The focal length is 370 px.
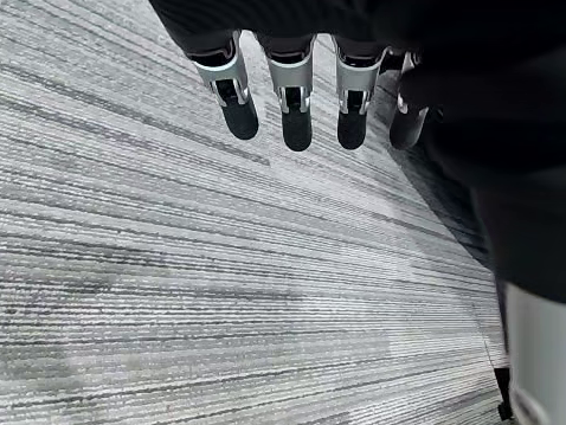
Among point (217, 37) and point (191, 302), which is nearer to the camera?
point (217, 37)

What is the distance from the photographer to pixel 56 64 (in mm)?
340

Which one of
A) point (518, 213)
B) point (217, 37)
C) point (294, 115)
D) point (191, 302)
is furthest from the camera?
point (191, 302)

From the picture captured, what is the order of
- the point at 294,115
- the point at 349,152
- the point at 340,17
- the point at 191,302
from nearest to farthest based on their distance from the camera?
1. the point at 340,17
2. the point at 294,115
3. the point at 191,302
4. the point at 349,152

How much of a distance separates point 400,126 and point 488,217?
0.394 ft

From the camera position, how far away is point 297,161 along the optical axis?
1.665 feet

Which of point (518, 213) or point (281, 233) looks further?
point (281, 233)

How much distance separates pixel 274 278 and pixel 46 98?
0.838ft

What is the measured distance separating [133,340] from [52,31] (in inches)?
10.97

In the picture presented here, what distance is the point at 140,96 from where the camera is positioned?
38.4 centimetres

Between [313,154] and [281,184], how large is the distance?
0.322 ft

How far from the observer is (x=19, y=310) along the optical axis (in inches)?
9.89

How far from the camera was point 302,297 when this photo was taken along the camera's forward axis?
0.414 meters

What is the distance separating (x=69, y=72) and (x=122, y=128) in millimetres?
61

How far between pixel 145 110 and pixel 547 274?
38.3cm

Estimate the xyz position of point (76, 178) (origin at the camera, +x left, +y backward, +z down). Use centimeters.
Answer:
(16.2, -31.1, -2.7)

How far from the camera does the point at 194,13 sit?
9.0 centimetres

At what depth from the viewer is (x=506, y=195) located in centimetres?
5.8

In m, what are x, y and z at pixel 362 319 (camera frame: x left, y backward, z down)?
(-0.104, -0.467, 0.138)

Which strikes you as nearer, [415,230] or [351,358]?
[351,358]

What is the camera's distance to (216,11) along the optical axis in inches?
3.43

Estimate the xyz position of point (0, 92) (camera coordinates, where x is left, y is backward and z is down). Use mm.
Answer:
(211, -302, -90)

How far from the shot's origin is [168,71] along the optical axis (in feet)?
1.378
